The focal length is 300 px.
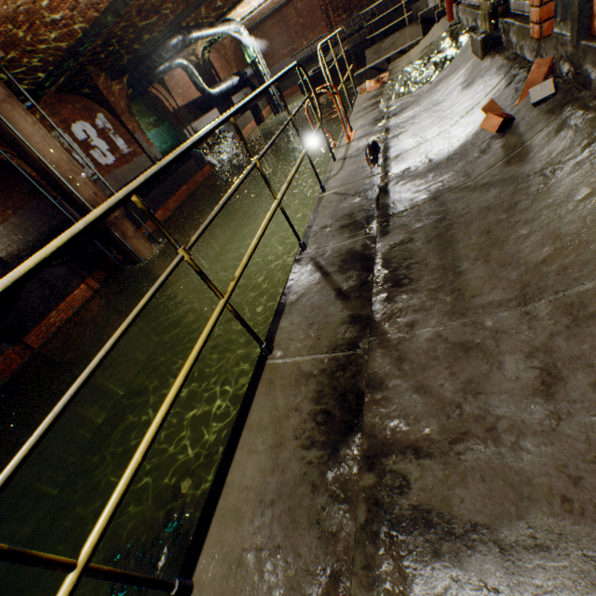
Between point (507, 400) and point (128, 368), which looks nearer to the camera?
point (507, 400)

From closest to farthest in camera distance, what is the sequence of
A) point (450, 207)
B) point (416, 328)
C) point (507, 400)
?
point (507, 400)
point (416, 328)
point (450, 207)

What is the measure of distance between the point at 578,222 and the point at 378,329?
3.32ft

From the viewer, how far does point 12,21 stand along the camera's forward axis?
675 centimetres

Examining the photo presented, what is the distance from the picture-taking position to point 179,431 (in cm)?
943

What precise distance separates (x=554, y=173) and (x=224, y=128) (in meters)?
21.0

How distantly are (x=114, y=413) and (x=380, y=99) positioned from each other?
1192 centimetres

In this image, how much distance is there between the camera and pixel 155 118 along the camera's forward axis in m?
19.6

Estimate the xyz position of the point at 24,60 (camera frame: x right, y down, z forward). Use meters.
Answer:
(-7.58, -6.60, 8.27)

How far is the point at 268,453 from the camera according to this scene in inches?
62.2

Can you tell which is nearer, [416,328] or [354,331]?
[416,328]

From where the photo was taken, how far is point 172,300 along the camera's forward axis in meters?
11.4

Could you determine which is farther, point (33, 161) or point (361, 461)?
point (33, 161)

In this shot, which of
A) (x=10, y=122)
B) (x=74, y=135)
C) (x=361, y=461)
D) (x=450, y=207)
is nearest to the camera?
(x=361, y=461)

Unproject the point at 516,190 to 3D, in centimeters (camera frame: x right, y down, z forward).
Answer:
(128, -63, 175)

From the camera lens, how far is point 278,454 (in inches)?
60.9

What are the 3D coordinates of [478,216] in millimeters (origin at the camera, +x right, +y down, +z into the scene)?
(1125, -509, 1860)

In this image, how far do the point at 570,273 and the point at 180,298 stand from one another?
37.1 ft

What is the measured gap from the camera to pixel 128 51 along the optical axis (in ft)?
40.6

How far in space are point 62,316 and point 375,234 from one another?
35.3 ft

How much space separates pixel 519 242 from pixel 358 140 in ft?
12.8

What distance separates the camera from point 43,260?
3.40 ft

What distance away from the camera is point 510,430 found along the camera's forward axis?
3.39 feet
